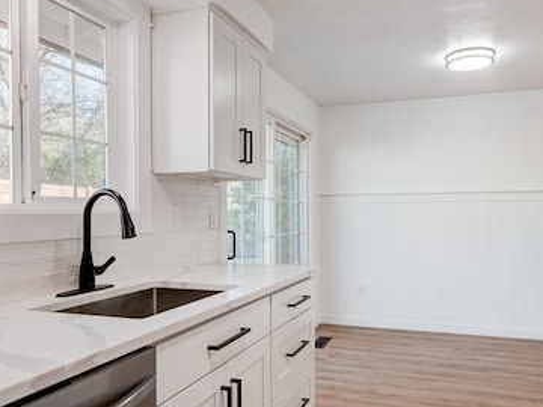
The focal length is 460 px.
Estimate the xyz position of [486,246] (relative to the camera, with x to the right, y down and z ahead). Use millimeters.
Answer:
(2081, 415, 4215)

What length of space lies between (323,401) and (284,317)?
1140mm

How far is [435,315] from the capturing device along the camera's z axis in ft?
14.4

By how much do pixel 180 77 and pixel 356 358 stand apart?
2.62 metres

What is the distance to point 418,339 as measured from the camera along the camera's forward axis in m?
4.14

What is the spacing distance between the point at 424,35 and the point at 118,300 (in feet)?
8.09

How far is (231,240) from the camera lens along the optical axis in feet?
10.3

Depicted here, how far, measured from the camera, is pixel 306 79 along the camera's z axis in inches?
155

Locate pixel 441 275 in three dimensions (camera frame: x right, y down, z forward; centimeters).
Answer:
(169, 71, 437)

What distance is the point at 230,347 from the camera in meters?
1.53

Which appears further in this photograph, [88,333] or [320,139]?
[320,139]

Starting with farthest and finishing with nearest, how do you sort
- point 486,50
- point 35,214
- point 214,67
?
1. point 486,50
2. point 214,67
3. point 35,214

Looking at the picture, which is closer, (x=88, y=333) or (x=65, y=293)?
(x=88, y=333)

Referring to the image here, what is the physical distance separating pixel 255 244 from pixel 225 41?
180 centimetres

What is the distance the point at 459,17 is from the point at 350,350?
272 centimetres

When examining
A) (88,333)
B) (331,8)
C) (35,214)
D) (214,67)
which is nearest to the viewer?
(88,333)

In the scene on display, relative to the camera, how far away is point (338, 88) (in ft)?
13.7

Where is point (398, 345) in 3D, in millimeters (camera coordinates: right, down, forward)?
(1152, 1278, 3970)

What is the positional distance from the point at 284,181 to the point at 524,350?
258 centimetres

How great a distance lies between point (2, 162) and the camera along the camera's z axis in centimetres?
166

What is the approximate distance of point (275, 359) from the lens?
6.27 feet

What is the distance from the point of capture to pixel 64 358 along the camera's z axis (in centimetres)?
94
